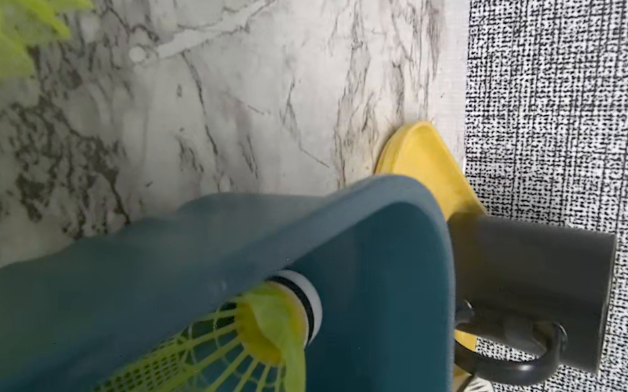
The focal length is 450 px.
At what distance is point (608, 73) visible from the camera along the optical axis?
1.132 feet

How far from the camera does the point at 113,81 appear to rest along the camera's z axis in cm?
10.6

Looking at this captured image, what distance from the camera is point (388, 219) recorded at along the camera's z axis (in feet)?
0.399

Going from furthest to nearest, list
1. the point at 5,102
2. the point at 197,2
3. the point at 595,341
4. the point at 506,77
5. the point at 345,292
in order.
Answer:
the point at 506,77
the point at 595,341
the point at 345,292
the point at 197,2
the point at 5,102

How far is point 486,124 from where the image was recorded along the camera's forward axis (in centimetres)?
38.2

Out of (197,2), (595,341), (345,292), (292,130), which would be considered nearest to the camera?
(197,2)

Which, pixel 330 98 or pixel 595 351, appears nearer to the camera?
pixel 330 98

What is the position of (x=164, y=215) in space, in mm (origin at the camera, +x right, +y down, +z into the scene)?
(-41, 5, 119)

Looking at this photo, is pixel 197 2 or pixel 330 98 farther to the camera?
pixel 330 98

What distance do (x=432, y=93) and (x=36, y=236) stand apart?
9.47 inches

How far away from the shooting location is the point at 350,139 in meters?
0.201

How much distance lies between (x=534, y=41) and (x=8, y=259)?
1.232 feet

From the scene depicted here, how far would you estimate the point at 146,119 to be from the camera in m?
0.115

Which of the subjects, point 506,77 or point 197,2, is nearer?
point 197,2

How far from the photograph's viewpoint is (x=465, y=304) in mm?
290

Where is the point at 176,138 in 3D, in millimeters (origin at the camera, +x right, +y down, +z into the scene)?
(-40, -15, 123)

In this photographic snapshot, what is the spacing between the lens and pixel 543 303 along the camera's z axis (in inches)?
10.69

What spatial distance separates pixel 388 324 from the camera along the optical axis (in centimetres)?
14.4

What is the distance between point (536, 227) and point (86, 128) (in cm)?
27.3

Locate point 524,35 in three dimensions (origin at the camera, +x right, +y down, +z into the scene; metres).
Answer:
(0.160, -0.116, 0.359)

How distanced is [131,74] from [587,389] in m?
0.440

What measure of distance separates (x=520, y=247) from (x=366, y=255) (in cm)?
18.4

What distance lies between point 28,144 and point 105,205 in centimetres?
2.3
